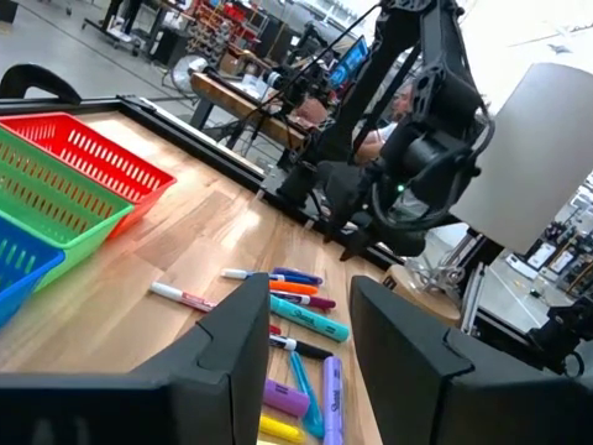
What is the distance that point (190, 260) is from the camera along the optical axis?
1.470 feet

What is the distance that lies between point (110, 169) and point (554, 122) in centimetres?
57.9

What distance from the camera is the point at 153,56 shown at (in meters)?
4.787

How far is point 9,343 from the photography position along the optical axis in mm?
247

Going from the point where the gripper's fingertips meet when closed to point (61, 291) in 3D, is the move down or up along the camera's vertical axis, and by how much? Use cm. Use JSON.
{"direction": "down", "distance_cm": 3.4}

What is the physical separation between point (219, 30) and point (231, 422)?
4870 mm

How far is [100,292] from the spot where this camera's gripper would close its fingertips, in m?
0.281

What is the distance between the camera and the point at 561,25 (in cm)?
401.0

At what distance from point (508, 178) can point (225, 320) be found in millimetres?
605

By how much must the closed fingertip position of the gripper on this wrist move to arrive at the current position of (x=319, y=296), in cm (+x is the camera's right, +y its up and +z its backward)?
(2.5, -8.0, -43.5)

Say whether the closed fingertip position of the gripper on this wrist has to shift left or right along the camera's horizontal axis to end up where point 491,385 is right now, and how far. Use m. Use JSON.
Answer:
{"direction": "right", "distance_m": 0.020}

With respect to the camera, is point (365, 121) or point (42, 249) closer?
point (42, 249)

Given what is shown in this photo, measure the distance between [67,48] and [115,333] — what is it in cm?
466.1

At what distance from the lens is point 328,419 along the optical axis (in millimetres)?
329

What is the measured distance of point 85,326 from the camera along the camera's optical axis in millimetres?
291

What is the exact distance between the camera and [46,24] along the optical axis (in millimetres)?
4291

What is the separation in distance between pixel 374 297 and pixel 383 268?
0.712 metres

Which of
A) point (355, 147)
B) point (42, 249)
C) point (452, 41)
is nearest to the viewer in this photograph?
point (42, 249)

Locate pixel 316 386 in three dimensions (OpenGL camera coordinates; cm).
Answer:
(1.9, -15.4, -37.5)

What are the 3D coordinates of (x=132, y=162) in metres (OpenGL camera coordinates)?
(-0.192, 0.070, -0.460)

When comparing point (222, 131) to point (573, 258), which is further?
point (573, 258)

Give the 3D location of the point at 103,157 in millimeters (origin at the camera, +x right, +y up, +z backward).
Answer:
(-227, 76, -459)

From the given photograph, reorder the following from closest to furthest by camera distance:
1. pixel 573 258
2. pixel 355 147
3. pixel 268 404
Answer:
1. pixel 268 404
2. pixel 355 147
3. pixel 573 258

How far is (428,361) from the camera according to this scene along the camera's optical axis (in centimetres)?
6.6

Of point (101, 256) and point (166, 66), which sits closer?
point (101, 256)

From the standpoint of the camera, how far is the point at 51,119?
429 millimetres

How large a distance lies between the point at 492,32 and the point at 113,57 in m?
4.189
